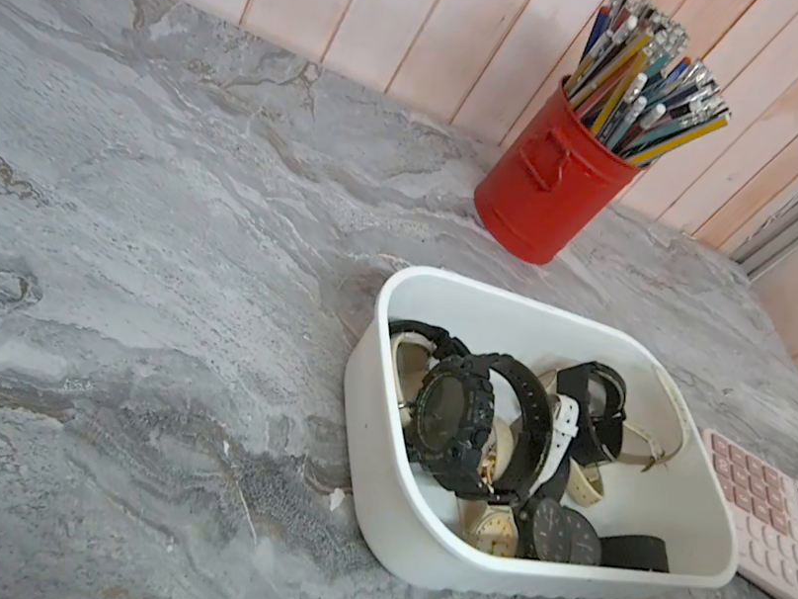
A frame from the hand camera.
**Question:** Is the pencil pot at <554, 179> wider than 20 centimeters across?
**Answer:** Nope

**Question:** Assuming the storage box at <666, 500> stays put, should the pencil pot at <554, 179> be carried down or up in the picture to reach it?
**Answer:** down

